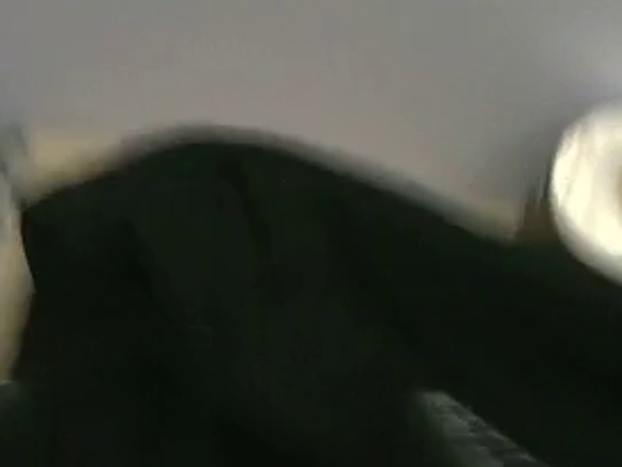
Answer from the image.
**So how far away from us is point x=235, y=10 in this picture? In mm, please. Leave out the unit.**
470

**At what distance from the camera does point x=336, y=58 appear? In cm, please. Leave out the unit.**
49.0

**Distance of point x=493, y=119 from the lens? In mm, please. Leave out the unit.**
517

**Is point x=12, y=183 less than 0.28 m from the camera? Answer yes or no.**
no

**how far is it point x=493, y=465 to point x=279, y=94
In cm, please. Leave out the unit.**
43.0

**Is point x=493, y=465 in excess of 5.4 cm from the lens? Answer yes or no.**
yes

